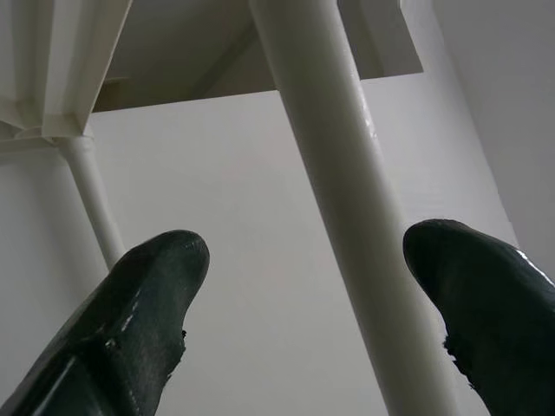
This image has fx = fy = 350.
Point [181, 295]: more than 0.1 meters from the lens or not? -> no
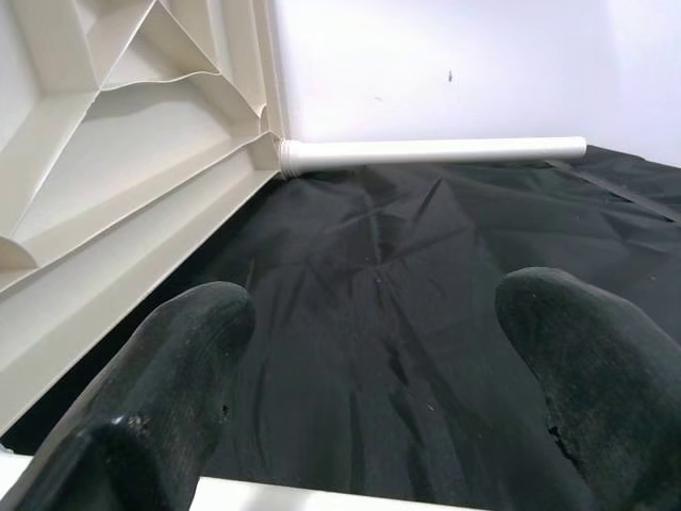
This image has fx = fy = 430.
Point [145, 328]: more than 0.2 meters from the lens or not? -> no
